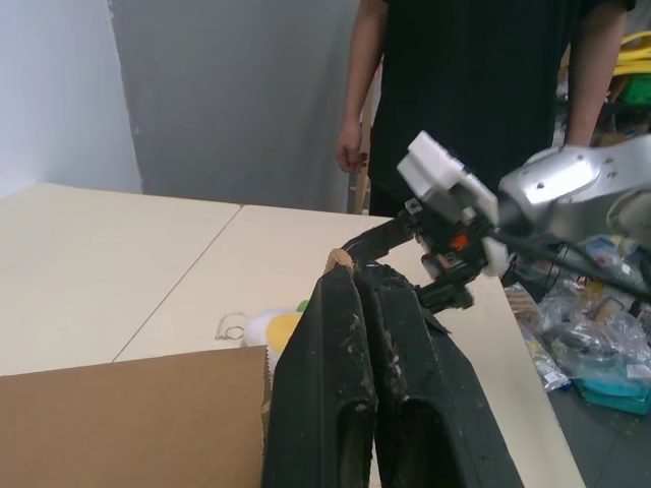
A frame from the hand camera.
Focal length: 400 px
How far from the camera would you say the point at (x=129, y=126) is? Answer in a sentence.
Looking through the camera, the point at (x=129, y=126) is about 0.893 m away.

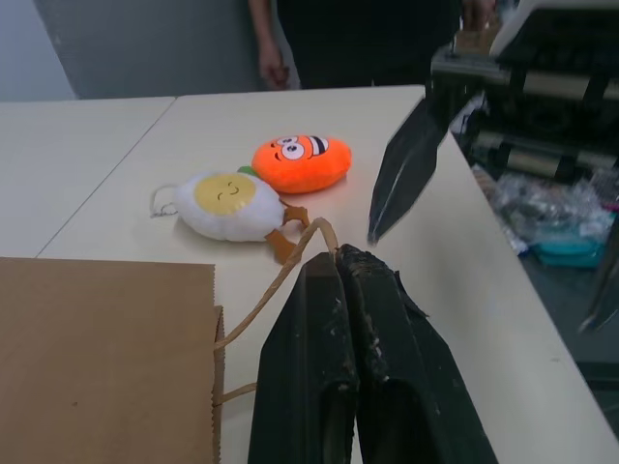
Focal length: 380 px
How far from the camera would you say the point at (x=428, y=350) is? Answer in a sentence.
Looking through the camera, the point at (x=428, y=350) is about 0.064 m away.

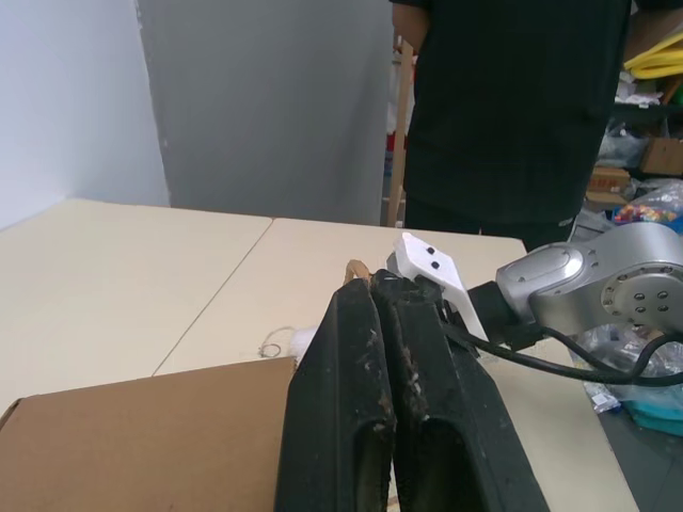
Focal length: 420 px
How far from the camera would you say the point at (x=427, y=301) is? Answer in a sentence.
Looking through the camera, the point at (x=427, y=301) is about 0.077 m away.

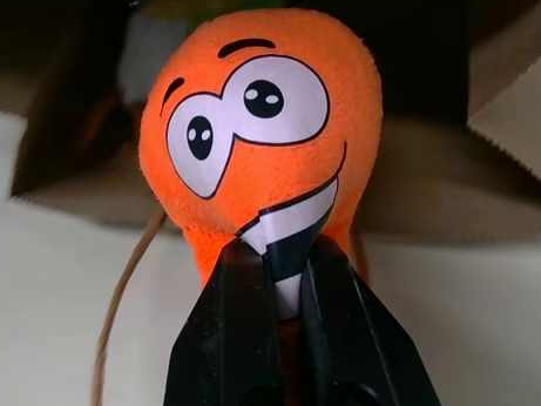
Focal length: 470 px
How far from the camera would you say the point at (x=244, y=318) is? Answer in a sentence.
Looking through the camera, the point at (x=244, y=318) is about 0.068 m away.

